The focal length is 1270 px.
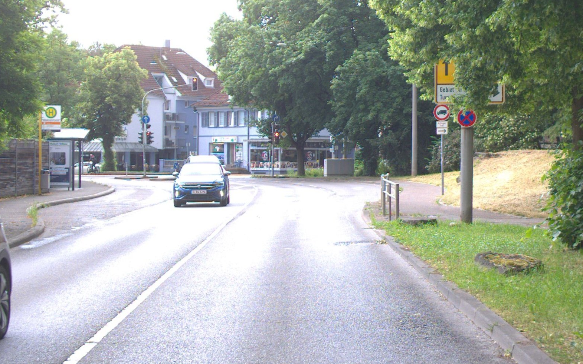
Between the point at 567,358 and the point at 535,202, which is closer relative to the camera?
the point at 567,358

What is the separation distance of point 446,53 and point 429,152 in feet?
188

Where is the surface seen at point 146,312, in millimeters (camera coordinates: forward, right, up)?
(12788, -1455, -1302)

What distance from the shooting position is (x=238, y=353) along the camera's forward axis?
10013mm

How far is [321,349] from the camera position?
1026 cm

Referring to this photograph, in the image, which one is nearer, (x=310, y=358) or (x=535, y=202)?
(x=310, y=358)

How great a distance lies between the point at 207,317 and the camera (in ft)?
40.6

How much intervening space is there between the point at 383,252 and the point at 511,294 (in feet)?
27.4

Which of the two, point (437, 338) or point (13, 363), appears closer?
point (13, 363)

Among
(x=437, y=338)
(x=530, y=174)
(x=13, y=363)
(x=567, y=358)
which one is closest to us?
(x=567, y=358)

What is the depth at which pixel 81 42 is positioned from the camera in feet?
221

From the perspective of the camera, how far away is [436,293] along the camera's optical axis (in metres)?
14.5

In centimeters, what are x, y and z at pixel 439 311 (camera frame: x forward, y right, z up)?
(1279, 149, -130)

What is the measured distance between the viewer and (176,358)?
32.1 ft

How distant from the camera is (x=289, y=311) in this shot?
12.8 meters

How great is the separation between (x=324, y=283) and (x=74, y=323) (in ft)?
14.7

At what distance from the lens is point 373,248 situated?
21893mm

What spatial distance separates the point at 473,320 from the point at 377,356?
2318mm

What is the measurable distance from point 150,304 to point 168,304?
7.3 inches

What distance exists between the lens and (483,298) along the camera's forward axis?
12833 millimetres

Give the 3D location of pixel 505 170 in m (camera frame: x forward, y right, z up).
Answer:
(49.04, 8.27, 0.43)

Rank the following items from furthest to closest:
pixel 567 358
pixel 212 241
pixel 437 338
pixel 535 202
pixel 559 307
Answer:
pixel 535 202 → pixel 212 241 → pixel 559 307 → pixel 437 338 → pixel 567 358

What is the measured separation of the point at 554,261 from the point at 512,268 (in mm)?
1871
